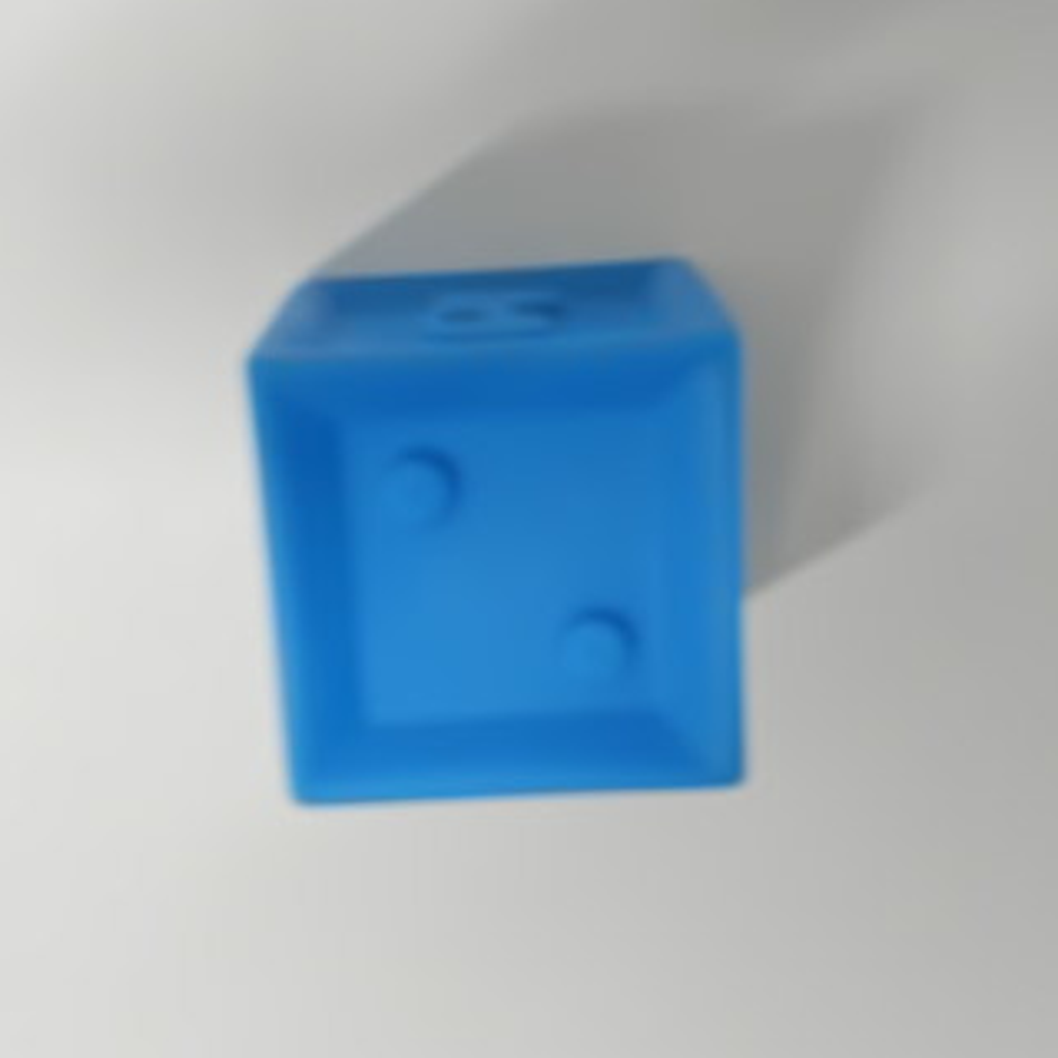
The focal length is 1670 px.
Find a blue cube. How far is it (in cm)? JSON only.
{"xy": [502, 449], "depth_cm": 18.7}
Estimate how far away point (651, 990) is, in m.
0.27
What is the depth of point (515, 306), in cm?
20.7
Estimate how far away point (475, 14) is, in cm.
22.2
